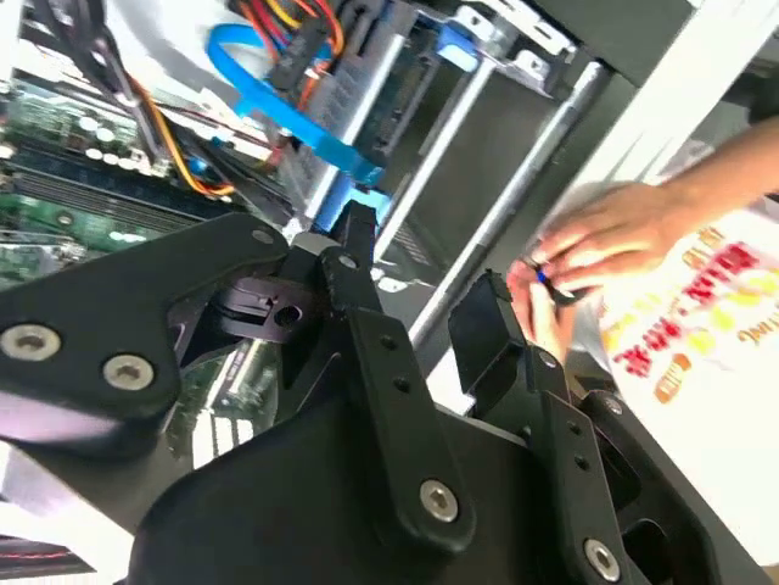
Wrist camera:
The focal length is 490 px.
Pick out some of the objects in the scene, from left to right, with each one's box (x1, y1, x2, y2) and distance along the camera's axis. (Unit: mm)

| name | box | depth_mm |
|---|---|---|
| green circuit board | [0, 194, 162, 289] | 308 |
| green circuit board | [6, 82, 138, 154] | 280 |
| orange and yellow wire | [133, 79, 235, 199] | 252 |
| blue flat cable | [206, 24, 382, 186] | 168 |

